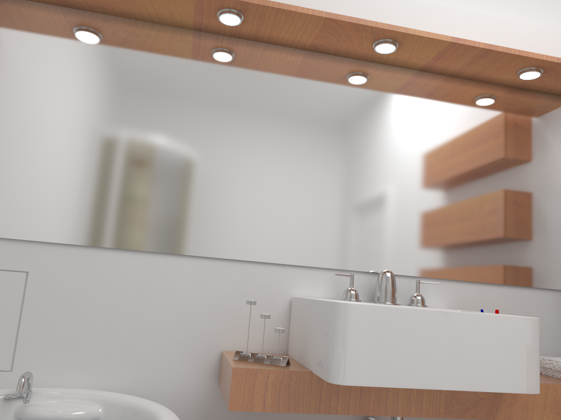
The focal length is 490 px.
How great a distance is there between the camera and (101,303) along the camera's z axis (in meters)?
1.71

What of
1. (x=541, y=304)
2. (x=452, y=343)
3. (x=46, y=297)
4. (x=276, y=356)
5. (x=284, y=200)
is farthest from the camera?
(x=541, y=304)

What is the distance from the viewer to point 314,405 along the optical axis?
4.78 feet

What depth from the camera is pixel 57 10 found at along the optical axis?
5.97 ft

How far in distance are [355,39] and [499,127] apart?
2.57 ft

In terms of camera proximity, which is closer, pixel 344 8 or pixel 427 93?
pixel 344 8

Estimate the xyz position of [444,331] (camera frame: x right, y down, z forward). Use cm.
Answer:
(46, 34, 137)

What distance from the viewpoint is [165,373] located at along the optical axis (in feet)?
5.64

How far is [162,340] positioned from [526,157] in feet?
5.62

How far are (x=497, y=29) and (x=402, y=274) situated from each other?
1.12 metres

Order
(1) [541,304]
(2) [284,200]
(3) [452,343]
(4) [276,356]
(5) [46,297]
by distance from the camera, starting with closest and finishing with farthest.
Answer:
(3) [452,343], (4) [276,356], (5) [46,297], (2) [284,200], (1) [541,304]

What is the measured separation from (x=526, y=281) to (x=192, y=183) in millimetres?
1451

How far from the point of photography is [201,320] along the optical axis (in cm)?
177

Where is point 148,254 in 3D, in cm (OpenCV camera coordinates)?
(-48, 16, 177)

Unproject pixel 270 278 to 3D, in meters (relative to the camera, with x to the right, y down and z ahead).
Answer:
(-0.04, 0.26, 1.85)

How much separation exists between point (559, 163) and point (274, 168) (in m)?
1.30

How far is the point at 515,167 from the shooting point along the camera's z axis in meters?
2.13

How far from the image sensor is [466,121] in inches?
83.2

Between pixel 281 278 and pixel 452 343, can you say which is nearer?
pixel 452 343

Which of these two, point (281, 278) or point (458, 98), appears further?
point (458, 98)

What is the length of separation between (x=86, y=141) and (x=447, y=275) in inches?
59.1

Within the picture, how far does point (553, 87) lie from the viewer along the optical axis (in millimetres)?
2149

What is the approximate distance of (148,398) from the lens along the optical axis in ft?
5.57
